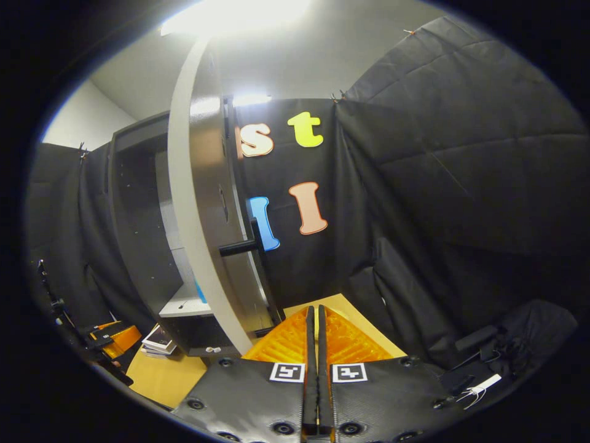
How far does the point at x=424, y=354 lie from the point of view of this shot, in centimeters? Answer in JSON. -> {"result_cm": 67.3}
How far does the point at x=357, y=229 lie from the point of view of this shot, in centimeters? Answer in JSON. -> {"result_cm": 102.8}
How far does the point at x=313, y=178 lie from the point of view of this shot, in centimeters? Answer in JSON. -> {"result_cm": 103.1}
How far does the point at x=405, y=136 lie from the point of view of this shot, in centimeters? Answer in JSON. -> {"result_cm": 60.6}
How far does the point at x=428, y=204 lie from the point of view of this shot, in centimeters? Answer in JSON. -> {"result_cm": 59.8}
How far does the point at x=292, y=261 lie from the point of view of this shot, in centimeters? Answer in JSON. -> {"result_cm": 99.6}
